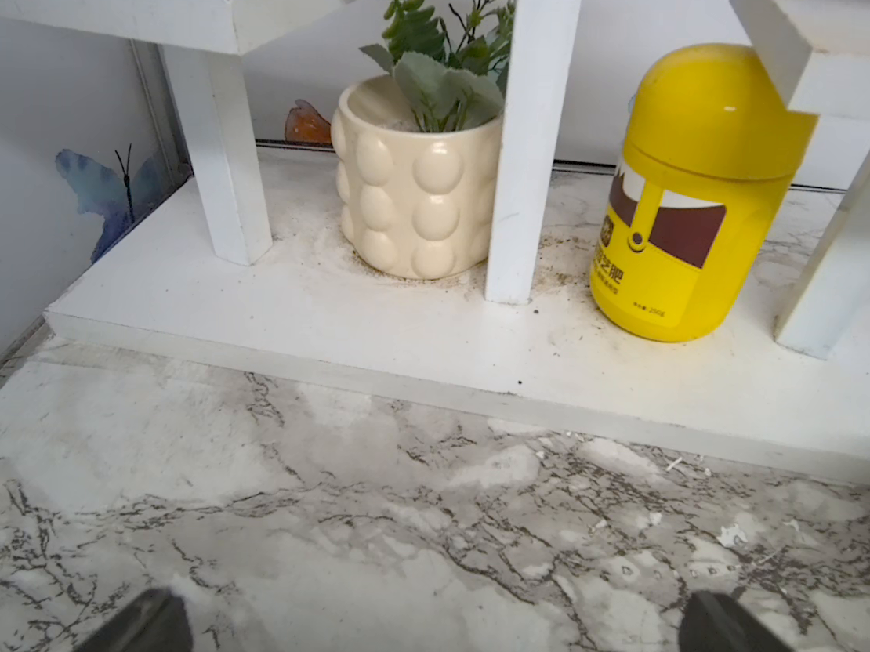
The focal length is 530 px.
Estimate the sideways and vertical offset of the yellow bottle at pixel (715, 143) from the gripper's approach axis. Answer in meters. The sideways and vertical offset from the gripper's axis to the yellow bottle at pixel (715, 143) is 0.111 m right and 0.052 m up.
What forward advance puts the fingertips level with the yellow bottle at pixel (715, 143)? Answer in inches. About 5.9 in, forward only.
